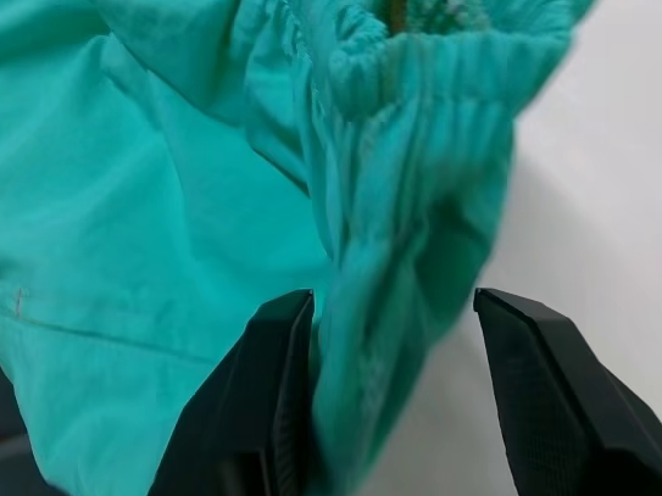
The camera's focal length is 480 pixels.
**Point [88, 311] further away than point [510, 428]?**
yes

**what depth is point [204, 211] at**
143 mm

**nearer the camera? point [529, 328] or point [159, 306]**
point [529, 328]

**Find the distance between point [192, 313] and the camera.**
135 mm

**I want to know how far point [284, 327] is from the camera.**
72 mm

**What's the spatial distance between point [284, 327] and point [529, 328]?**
39 mm

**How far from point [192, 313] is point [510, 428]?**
88 mm

